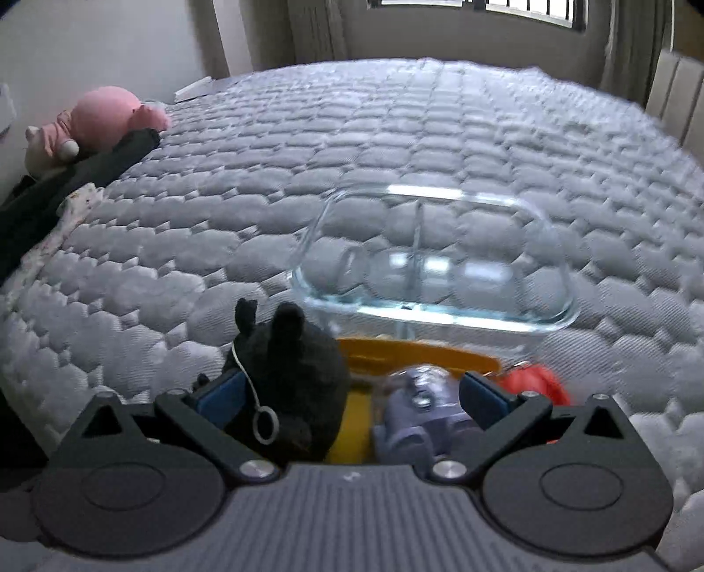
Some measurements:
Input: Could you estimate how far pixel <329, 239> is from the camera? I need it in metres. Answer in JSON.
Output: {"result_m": 0.306}
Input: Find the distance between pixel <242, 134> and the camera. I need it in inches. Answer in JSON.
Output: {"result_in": 22.0}
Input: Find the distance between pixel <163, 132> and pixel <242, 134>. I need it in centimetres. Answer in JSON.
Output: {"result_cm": 36.7}
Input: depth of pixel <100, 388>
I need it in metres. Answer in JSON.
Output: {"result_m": 0.215}
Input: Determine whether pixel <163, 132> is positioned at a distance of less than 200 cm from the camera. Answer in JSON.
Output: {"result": true}
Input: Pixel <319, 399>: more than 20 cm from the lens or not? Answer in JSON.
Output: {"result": false}
